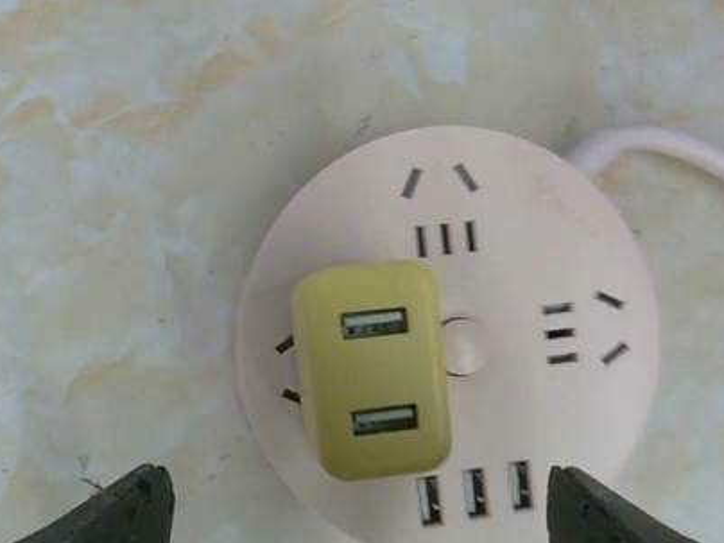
Operator: What's the minimum gripper opening that fits around the yellow plug at pixel [370, 348]? I need it in inches. Digits only.
Robot: 1.0
Operator: Which object, the yellow plug at pixel [370, 348] or the socket at pixel [454, 198], has more distance to the camera?
Robot: socket
Operator: Estimate the actual length of the yellow plug at pixel [370, 348]. I need it in inches. Digits only.
Robot: 1.5
